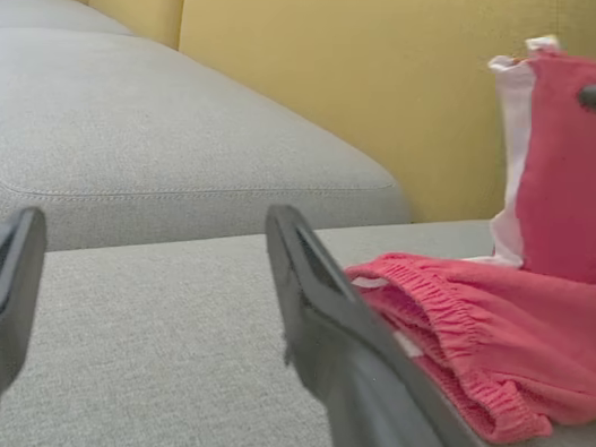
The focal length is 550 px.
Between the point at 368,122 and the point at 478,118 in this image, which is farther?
the point at 368,122

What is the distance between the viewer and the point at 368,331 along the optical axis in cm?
8.8

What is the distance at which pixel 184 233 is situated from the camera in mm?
601

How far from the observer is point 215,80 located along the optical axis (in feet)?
3.487

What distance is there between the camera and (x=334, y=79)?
3.230 ft

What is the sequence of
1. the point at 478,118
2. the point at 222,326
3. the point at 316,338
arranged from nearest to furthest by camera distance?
the point at 316,338 < the point at 222,326 < the point at 478,118

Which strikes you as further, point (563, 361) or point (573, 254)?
point (573, 254)

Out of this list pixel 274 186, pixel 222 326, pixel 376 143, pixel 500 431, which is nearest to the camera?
pixel 500 431

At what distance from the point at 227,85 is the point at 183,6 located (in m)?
0.700

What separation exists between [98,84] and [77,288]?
60.2 centimetres

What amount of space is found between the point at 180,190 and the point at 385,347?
538 millimetres

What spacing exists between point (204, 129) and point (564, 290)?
0.506 meters

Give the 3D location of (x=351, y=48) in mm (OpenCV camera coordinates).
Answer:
(86, -291, 950)

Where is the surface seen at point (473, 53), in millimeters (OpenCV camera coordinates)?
(218, -218, 766)

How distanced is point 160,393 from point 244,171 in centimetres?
43.7

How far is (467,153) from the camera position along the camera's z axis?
0.783 m

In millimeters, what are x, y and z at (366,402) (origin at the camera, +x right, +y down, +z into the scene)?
(9, 24, 81)

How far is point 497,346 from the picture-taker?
0.915 feet

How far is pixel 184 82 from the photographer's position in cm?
97.0

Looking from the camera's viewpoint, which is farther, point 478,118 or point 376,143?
point 376,143

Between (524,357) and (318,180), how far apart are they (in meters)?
0.443

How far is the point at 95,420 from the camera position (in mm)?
224

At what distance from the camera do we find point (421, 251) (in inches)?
19.01
